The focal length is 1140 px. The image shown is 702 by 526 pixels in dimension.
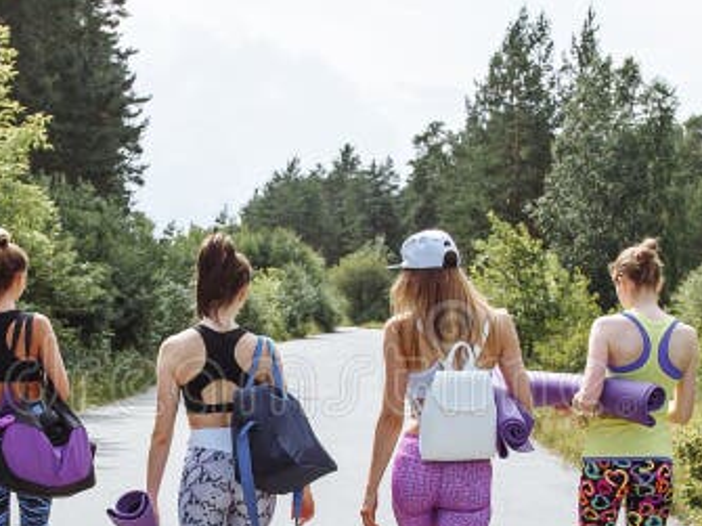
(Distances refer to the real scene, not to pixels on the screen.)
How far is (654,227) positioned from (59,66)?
32969 mm

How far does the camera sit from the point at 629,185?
54882 mm

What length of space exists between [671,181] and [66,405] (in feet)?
184

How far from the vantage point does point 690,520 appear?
29.4 ft

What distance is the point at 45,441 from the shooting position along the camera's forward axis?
4.96m

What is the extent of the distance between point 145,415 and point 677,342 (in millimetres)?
13676

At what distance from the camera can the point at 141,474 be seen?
11012 mm

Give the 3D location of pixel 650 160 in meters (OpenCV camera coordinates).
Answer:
(14.25, -4.82, 55.48)

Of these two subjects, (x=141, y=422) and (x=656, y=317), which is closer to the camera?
(x=656, y=317)

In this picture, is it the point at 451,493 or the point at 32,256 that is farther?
the point at 32,256

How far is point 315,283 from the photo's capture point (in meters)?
65.2

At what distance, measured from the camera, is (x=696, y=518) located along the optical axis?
881 cm

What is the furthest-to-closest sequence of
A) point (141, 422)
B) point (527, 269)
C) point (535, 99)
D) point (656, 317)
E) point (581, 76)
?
point (535, 99), point (581, 76), point (527, 269), point (141, 422), point (656, 317)

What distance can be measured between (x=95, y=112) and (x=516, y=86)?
3776 cm

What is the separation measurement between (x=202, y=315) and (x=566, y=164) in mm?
53300

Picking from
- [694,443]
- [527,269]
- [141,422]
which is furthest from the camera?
[527,269]

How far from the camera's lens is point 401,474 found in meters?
4.28

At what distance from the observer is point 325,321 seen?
66.4 metres

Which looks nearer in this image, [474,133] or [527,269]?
[527,269]

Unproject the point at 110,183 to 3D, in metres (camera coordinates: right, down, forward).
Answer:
(-8.09, -2.64, 38.49)

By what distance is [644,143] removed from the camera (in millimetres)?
55509

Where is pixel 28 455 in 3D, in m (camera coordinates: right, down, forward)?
(-1.42, 0.85, 4.93)

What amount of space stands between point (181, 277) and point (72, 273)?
7.34 m
